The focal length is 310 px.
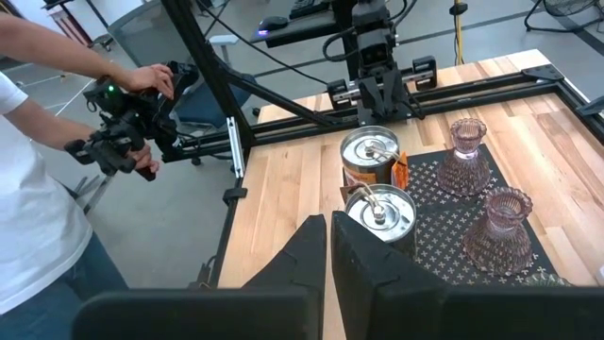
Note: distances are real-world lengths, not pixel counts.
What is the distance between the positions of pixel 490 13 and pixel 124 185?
3.35 metres

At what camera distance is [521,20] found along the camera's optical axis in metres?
2.37

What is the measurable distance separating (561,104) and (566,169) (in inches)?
7.34

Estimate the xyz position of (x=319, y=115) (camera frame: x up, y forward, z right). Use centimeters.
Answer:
(14.3, 78.3, 5.1)

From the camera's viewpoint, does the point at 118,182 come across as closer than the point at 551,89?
No

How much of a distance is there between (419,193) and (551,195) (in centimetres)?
27.0

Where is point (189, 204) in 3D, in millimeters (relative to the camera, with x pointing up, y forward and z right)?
(-218, 2046, -737)

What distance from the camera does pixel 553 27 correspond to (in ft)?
7.16

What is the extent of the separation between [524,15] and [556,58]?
658 millimetres

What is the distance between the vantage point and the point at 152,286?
1678 millimetres

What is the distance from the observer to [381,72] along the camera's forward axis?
516mm

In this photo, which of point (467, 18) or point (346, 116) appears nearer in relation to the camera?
point (346, 116)

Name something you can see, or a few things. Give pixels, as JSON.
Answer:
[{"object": "person", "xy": [39, 189]}]

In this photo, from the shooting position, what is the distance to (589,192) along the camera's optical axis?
501 millimetres

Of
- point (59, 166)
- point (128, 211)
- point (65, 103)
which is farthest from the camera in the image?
point (65, 103)

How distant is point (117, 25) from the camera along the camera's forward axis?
5.719 ft

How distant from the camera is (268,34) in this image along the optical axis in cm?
117.8

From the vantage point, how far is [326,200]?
647 mm
